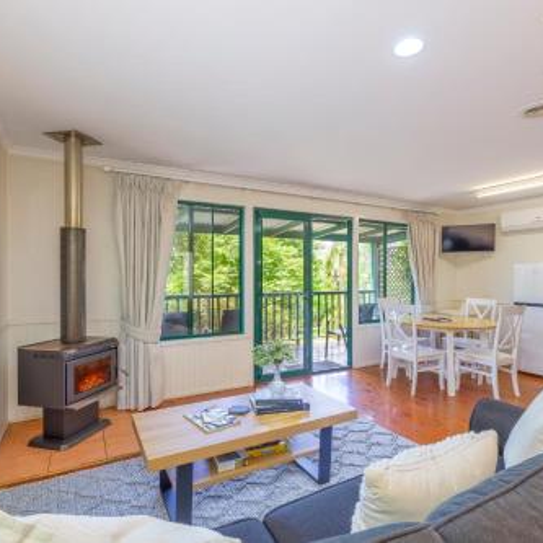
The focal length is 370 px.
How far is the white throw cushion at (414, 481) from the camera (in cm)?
88.2
